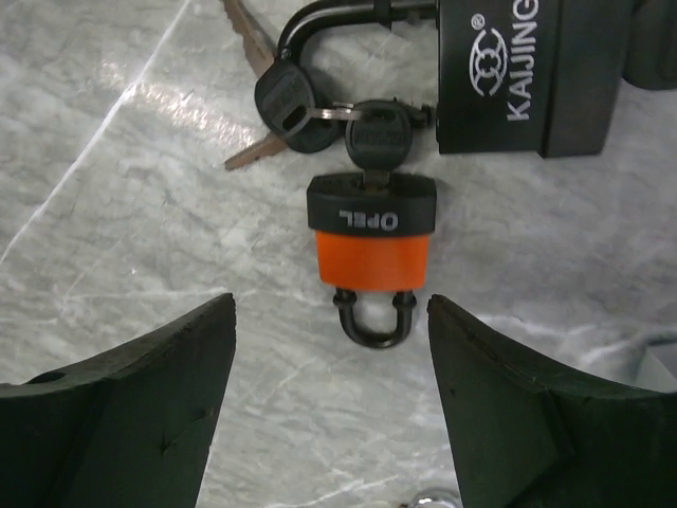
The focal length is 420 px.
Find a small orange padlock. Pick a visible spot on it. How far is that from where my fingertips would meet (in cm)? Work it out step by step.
Where the fingertips would meet: at (331, 303), depth: about 14.9 cm
Small orange padlock: at (372, 230), depth: about 14.5 cm
Forward = object depth - fingertip depth = 14.5 - 14.9 = -0.4 cm
Right of the fingertips: about 1.5 cm
Down from the fingertips: about -2.6 cm
Straight-line distance = sqrt(forward^2 + right^2 + down^2) = sqrt((-0.4)^2 + 1.5^2 + (-2.6)^2) = 3.0 cm
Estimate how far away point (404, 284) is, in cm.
15.9
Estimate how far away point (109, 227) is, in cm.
19.1
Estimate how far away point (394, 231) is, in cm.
14.4
